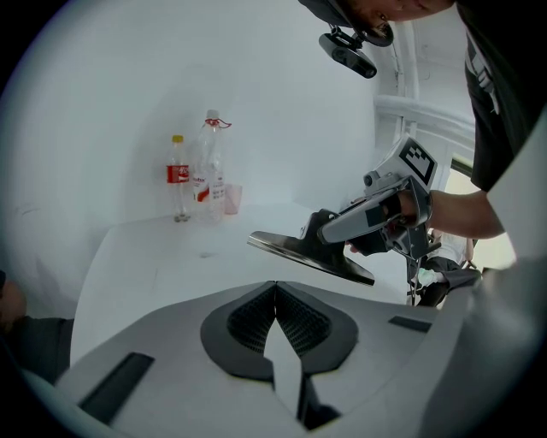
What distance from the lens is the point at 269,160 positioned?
0.518 meters

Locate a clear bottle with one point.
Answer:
(210,162)

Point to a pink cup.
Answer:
(232,198)

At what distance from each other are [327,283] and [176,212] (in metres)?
0.441

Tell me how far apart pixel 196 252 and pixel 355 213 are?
294 millimetres

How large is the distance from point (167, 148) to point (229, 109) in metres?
0.220

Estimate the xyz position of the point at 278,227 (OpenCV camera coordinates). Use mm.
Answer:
(12, 32, 427)

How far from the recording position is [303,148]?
60.3cm

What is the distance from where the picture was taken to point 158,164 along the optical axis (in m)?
0.276

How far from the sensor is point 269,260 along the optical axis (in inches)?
10.98

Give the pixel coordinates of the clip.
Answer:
[294,251]

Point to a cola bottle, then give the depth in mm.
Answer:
(177,175), 297 mm

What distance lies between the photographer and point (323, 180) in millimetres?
811

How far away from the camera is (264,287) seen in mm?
92

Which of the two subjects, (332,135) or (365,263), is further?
(332,135)

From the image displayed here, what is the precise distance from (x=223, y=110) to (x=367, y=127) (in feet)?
2.988

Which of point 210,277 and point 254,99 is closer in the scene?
point 210,277

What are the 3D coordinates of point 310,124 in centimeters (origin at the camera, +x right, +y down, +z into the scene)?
(18.1, -47.1, 55.2)

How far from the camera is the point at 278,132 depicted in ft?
1.554

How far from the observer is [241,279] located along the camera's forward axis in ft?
0.719

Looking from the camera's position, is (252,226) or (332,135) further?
(332,135)
